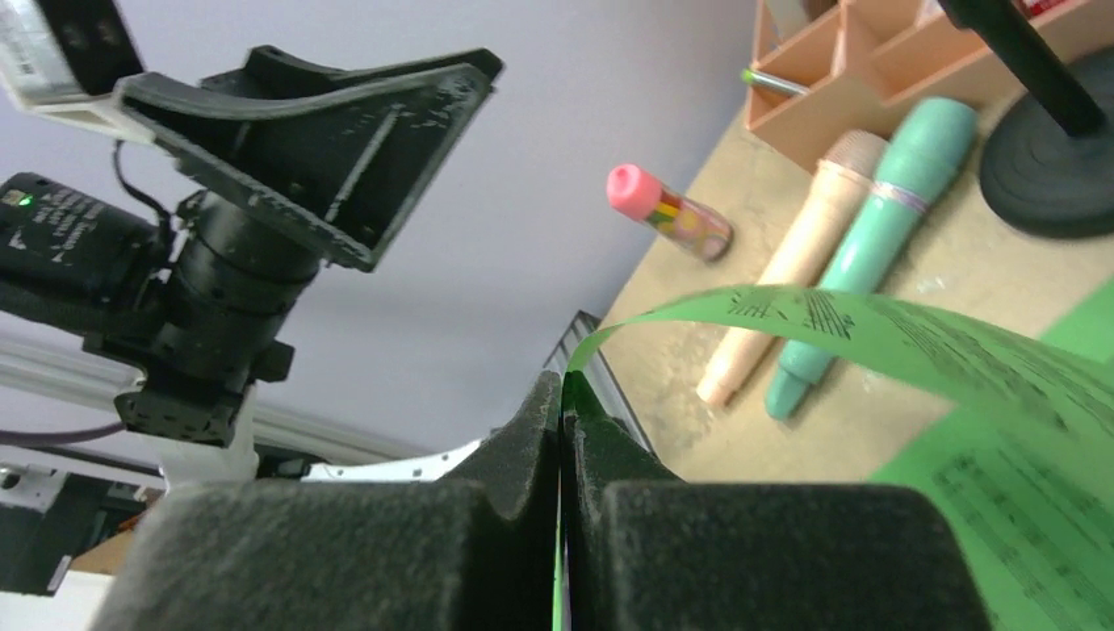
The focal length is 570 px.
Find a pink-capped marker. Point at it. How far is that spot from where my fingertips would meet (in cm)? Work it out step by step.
Where the fingertips would meet: at (561, 383), depth ≈ 15.0 cm
Pink-capped marker: at (670, 217), depth ≈ 51.6 cm
Forward = object depth − fingertip depth = 51.6 − 15.0 = 36.6 cm
Right of the fingertips ≈ 9.4 cm
Down from the fingertips ≈ -11.2 cm
Straight-line distance = √(forward² + right² + down²) = √(36.6² + 9.4² + (-11.2)²) = 39.4 cm
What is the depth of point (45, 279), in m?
0.24
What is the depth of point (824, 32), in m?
0.41
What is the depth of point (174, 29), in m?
0.50
